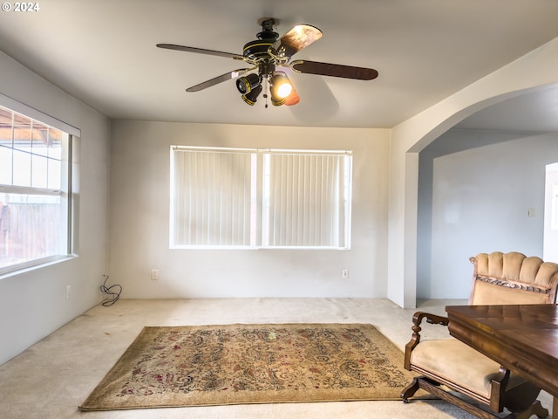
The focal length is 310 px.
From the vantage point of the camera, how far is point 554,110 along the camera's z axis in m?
3.51

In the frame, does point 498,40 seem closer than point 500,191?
Yes

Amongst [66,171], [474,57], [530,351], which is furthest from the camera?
[66,171]

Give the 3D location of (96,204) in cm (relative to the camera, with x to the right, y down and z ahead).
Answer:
(-226, -6, 382)

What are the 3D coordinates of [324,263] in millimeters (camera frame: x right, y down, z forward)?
(645, 756, 4363)

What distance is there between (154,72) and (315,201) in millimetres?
2546

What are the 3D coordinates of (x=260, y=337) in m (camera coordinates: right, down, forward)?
(-0.18, 1.24, 3.00)

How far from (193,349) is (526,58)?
11.3ft

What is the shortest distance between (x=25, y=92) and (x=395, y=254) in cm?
436

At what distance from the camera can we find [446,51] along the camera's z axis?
2.18m

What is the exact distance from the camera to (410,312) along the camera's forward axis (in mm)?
3803

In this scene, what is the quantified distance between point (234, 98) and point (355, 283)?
2.94 metres

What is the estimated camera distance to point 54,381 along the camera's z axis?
2.19 meters

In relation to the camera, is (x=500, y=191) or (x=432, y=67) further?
(x=500, y=191)

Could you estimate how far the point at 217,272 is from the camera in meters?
4.26

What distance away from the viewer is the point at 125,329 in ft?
10.3

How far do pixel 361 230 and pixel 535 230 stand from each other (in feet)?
8.39

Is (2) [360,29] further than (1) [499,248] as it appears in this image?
No

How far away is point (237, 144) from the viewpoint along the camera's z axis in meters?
4.27

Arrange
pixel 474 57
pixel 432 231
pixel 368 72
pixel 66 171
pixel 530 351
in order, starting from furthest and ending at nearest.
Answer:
pixel 432 231 → pixel 66 171 → pixel 474 57 → pixel 368 72 → pixel 530 351

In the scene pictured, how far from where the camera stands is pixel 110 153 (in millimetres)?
4133

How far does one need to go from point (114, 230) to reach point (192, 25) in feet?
10.3

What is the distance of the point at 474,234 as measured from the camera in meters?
4.48
